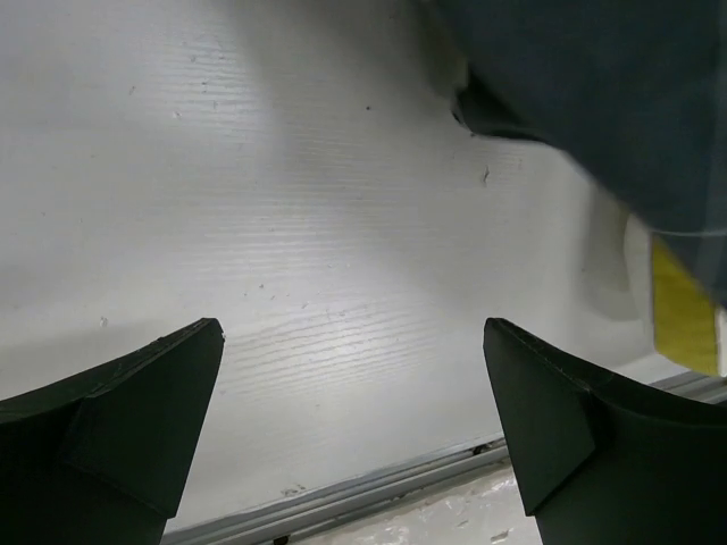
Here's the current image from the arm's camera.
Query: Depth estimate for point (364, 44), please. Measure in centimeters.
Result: 21.8 cm.
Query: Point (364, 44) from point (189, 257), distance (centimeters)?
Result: 13.3 cm.
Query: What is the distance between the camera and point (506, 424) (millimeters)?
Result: 128 mm.
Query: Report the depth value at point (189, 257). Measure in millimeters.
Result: 202 mm.
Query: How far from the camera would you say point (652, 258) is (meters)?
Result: 0.296 m.
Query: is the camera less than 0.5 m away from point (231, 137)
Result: Yes.
